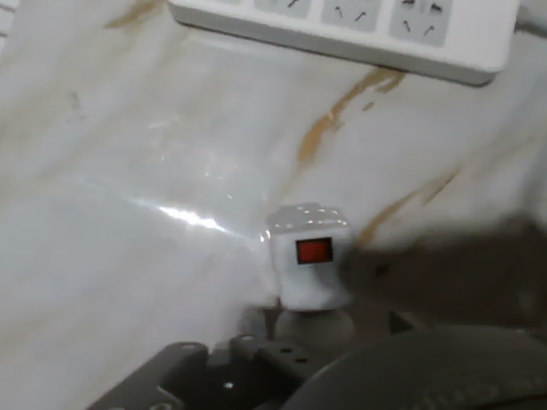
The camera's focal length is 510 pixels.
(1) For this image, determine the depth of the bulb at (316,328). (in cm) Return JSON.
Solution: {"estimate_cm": 28.5}
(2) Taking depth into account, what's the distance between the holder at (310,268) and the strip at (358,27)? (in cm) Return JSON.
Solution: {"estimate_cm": 15.3}
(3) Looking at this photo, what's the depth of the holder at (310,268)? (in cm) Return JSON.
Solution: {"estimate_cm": 26.5}
